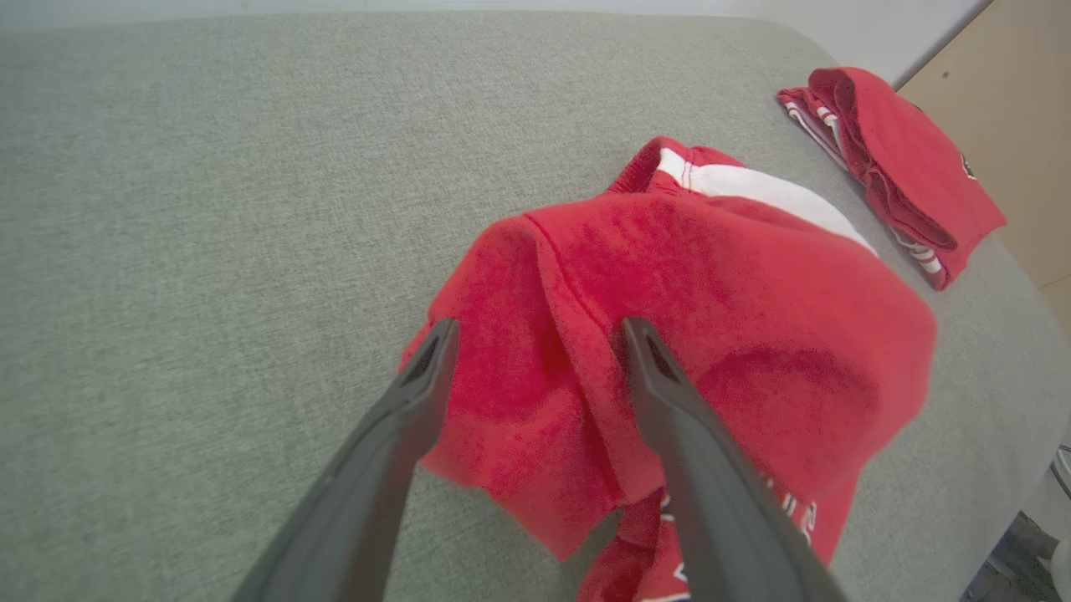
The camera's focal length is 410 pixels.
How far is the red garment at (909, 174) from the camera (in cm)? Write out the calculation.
Actual size ≈ 17.0 cm
Opposite edges: (821, 69), (972, 249)
Size in pixels = √((972 − 821)² + (249 − 69)²) = 235 px
Depth = focal length × actual size ÷ size in pixels = 410 × 17.0 ÷ 235 = 29.7 cm
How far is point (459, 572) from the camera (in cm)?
13.3
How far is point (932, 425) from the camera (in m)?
0.228
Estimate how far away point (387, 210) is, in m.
0.181
